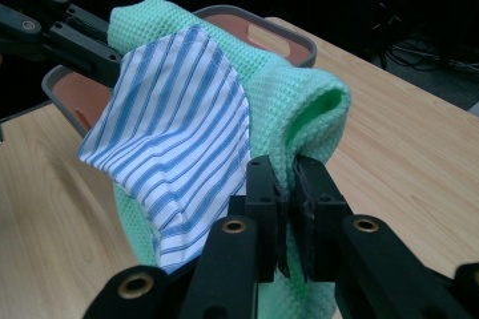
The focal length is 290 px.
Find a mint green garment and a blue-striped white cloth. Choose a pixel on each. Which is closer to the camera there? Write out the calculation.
Mint green garment: at (300, 97), depth ~ 9.5 cm
Blue-striped white cloth: at (166, 141), depth ~ 14.1 cm
Depths: 9.5 < 14.1
Answer: mint green garment
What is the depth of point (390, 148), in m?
0.358
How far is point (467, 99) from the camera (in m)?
1.441
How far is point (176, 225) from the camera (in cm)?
10.6
